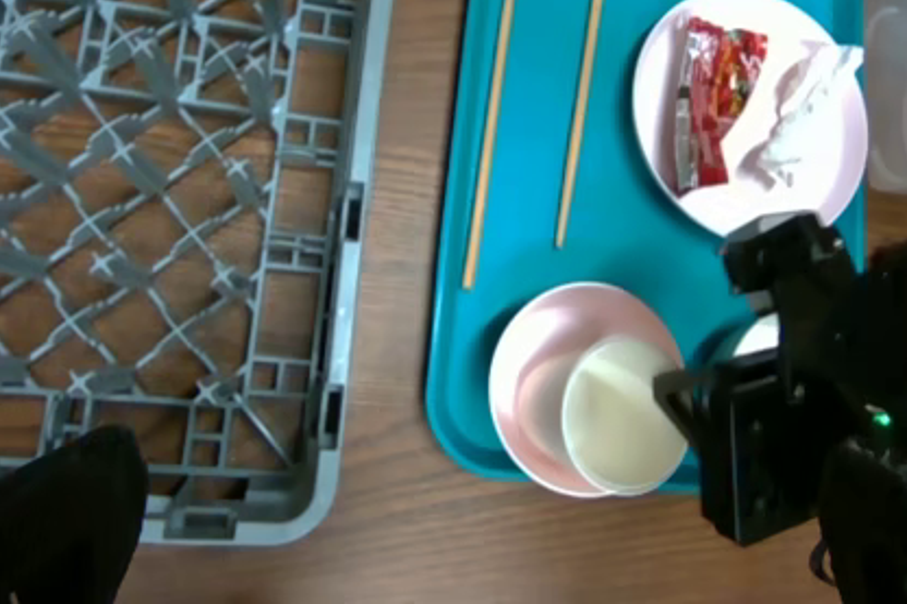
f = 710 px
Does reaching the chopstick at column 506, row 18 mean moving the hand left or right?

The chopstick at column 506, row 18 is positioned to the gripper's right.

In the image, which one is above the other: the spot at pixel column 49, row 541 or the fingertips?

In the image, the fingertips are above the spot at pixel column 49, row 541.

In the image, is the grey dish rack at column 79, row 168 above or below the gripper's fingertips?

The grey dish rack at column 79, row 168 appears above the gripper's fingertips in the image.

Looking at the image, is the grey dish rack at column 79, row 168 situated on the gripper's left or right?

In this image, the grey dish rack sits on the gripper's left.

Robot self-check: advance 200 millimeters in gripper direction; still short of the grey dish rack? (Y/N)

Y

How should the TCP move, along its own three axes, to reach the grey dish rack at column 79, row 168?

In the gripper's own frame, the offset from the fingertips to the grey dish rack at column 79, row 168 is 225 millimeters left, 77 millimeters down and 289 millimeters forward.

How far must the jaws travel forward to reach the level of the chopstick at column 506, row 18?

The along-axis distance from the fingertips to the chopstick at column 506, row 18 works out to 415 millimeters.

